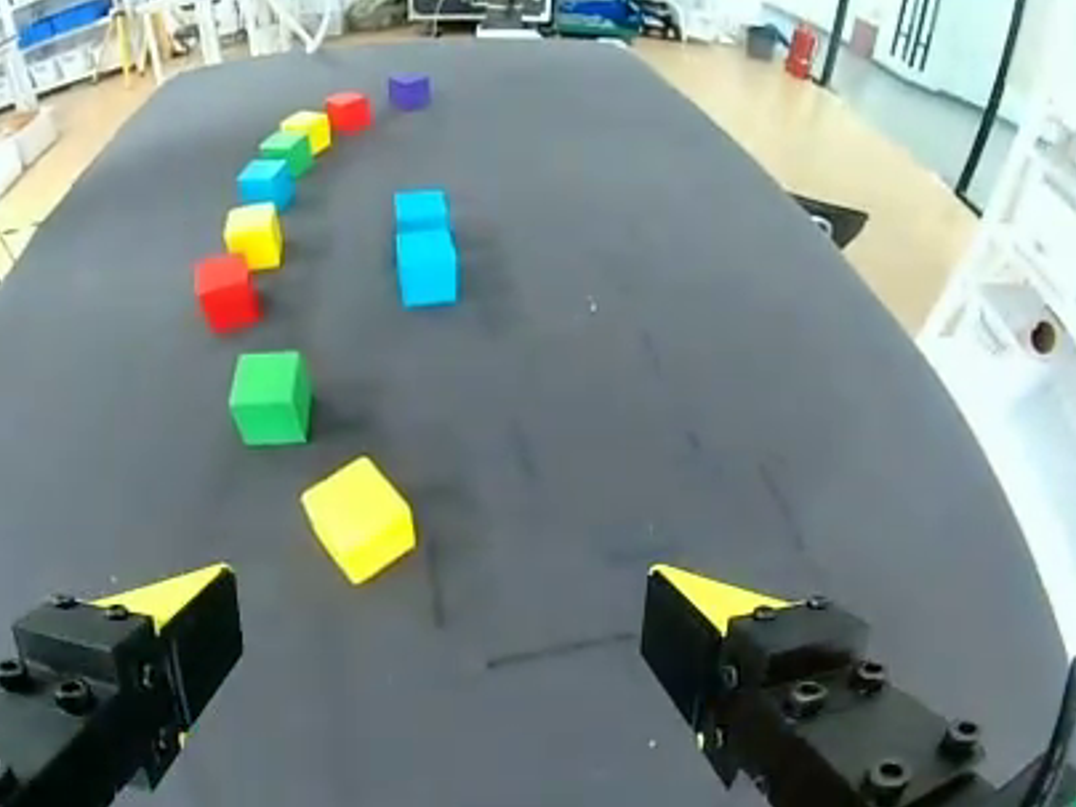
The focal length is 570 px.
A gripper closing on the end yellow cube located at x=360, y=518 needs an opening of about 3 centimetres.
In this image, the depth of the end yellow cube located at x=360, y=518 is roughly 19 centimetres.
